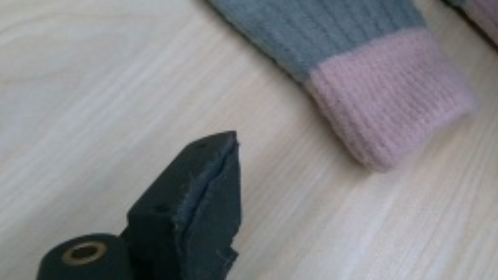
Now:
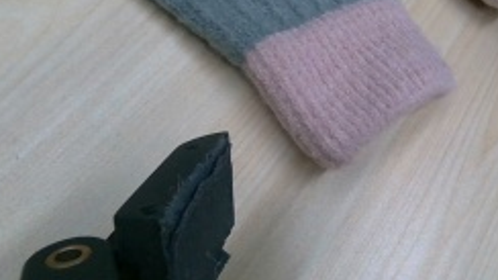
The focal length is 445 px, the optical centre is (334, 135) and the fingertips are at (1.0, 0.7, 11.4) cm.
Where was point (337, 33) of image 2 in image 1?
[383, 58]
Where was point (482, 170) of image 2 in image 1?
out of view
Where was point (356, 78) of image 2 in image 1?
[399, 97]
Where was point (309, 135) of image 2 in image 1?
[362, 143]
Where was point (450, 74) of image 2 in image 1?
[474, 97]
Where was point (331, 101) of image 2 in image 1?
[381, 115]
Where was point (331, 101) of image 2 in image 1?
[380, 115]
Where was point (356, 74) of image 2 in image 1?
[399, 93]
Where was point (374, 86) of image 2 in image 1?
[415, 104]
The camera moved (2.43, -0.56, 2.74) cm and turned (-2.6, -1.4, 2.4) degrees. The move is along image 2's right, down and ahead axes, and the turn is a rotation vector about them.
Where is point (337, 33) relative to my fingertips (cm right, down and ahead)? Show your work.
Same point in image 1: (383, 58)
Lens distortion: small
Corrected for the turn = (383, 58) rotated by (2.6, 1.4, -2.4) degrees = (391, 35)
Disparity in x = 391 - 337 = 54 px
Pixels from centre = 391 - 334 = 57 px
Depth = (focal length · move right - pixels from centre · move ahead) / disparity = (445 · 2.43 - 57 · 2.74) / 54 = (1081.35 - 156.18) / 54 = 925.17 / 54 = 17.1 cm
Right of the camera = (x - centre x) · depth / focal length = (337 - 334) · 17.1 / 445 = 0.1 cm
Down from the camera = (y - centre y) · depth / focal length = (33 - 135) · 17.1 / 445 = -3.9 cm
Offset = (right, down, depth) - fingertips = (0.1, -3.9, 17.1) - (1.0, 0.7, 11.4) = (-0.9, -4.6, 5.7) cm
Between the fingers? no
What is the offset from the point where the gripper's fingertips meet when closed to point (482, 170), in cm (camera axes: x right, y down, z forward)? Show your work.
Same point in image 1: out of view, so can't triangulate
Depth by eye ≈ 19.6 cm
Right of the camera = (x - centre x) · depth / focal length = (482 - 334) · 19.6 / 445 = 6.5 cm
Down from the camera = (y - centre y) · depth / focal length = (170 - 135) · 19.6 / 445 = 1.5 cm
Offset = (right, down, depth) - fingertips = (6.5, 1.5, 19.6) - (1.0, 0.7, 11.4) = (5.5, 0.8, 8.2) cm
Between the fingers? no
